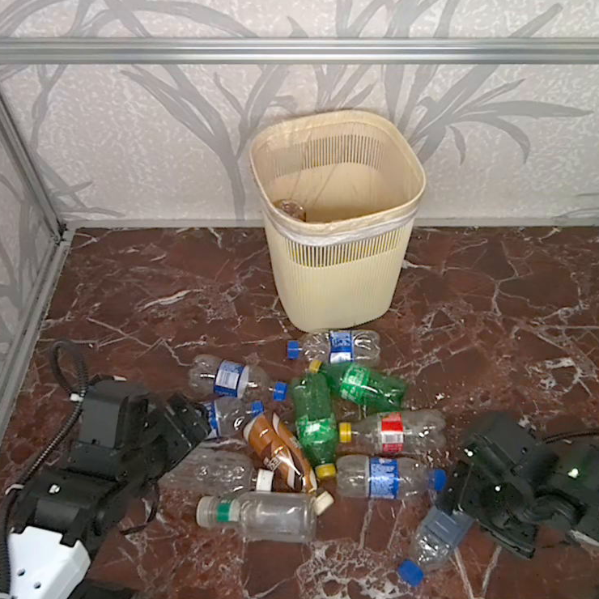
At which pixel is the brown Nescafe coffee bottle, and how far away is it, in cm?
(271, 432), 88.3 cm
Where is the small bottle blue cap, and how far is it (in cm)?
(329, 346), 101.0 cm
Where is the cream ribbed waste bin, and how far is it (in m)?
(341, 193), 1.105 m
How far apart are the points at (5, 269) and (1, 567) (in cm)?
73.5
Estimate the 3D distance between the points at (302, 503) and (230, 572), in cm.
13.3
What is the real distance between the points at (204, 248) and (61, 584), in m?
0.777
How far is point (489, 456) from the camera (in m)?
0.643
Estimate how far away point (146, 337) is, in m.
1.069
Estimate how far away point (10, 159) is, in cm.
110.7
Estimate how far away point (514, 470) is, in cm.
62.1
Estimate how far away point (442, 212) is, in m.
1.273
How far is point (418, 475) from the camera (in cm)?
85.4
